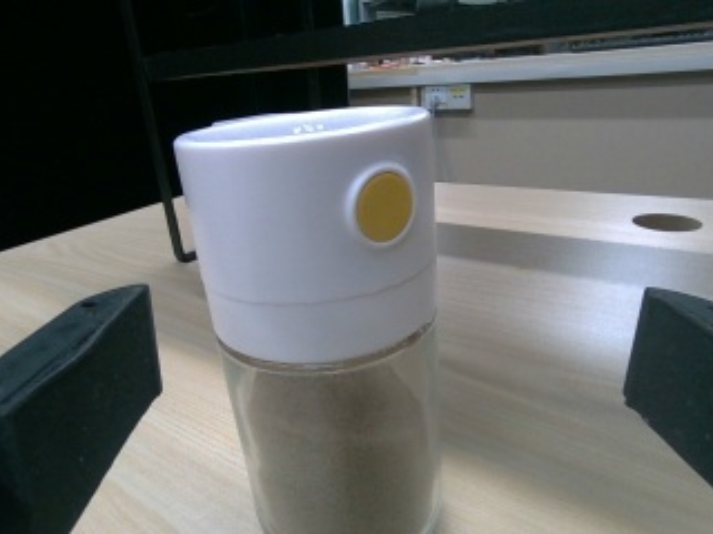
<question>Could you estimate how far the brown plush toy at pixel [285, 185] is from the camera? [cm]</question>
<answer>I'd need a view that shows the brown plush toy, and this one doesn't.</answer>
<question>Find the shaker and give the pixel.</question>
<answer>[324, 323]</answer>
